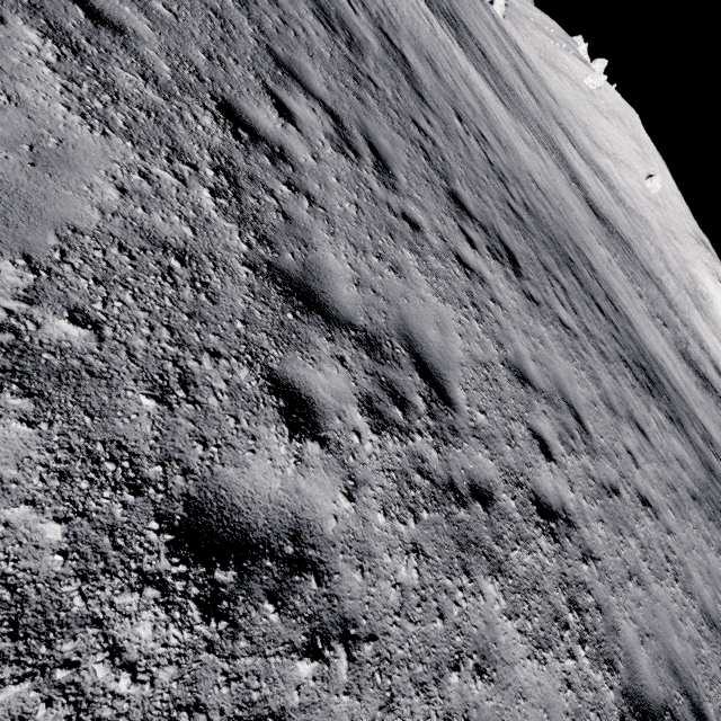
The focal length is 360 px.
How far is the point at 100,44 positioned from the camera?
10.1 feet

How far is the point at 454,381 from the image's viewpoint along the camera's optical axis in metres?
4.49

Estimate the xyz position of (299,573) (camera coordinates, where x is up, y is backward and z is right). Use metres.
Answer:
(-1.33, -2.25, -0.38)

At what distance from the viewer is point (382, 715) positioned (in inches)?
87.1

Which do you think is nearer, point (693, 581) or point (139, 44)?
point (139, 44)

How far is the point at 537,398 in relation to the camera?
5910 mm

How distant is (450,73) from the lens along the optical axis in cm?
1406

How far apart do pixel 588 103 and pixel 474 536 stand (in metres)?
92.1

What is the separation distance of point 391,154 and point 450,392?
15.2 feet

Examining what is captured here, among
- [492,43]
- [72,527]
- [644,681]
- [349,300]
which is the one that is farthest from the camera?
[492,43]

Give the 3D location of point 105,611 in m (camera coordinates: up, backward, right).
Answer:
(-1.13, -1.62, -1.15)

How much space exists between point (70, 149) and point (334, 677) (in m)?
3.82

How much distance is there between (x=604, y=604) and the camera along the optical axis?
4.46 m

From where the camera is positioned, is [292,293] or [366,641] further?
[292,293]

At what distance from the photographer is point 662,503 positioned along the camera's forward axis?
7.72m

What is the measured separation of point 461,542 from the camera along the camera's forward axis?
3334mm

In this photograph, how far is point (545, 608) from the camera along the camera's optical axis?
370 cm

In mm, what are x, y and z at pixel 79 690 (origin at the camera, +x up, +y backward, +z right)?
(-1348, -1475, -1150)

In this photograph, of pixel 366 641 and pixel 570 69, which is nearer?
pixel 366 641

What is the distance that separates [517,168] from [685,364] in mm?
17689

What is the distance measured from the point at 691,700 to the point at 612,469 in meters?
3.15

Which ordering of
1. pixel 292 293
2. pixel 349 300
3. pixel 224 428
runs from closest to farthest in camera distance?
pixel 224 428, pixel 292 293, pixel 349 300

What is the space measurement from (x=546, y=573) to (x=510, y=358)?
309 cm
